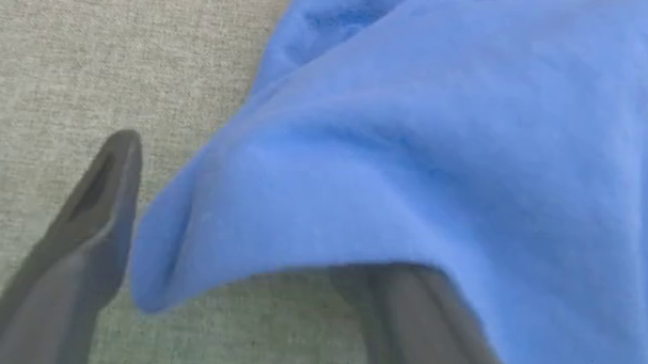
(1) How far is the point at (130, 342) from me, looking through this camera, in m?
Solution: 0.121 meters.
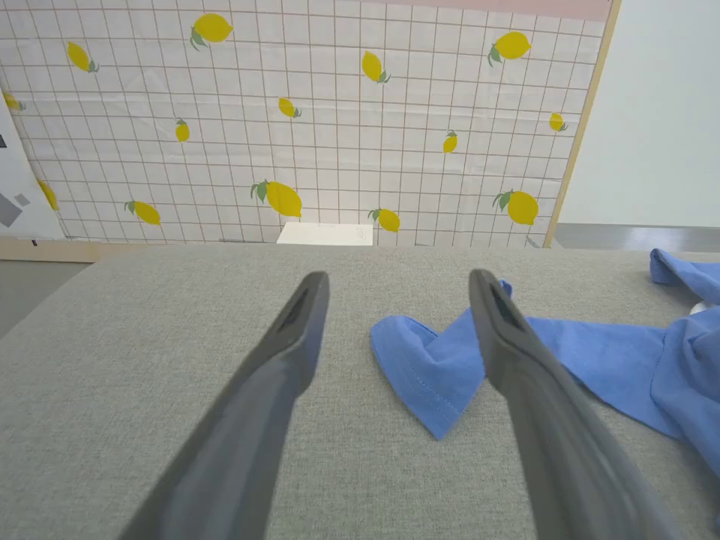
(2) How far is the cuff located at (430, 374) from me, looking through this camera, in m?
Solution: 0.227 meters.
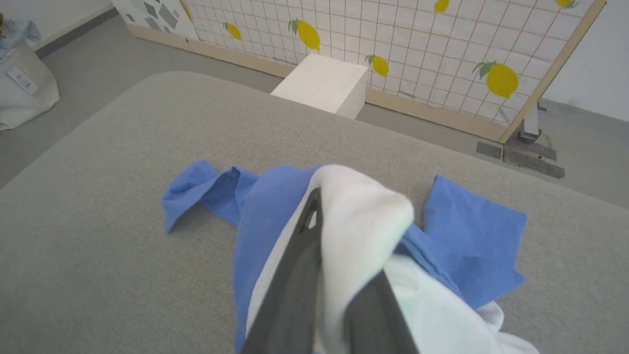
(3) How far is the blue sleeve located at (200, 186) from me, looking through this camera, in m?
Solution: 0.279 meters.
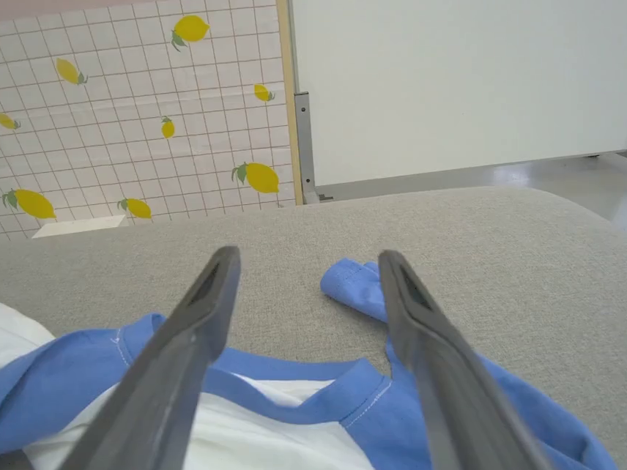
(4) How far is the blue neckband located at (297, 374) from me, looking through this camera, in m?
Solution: 0.223 meters.
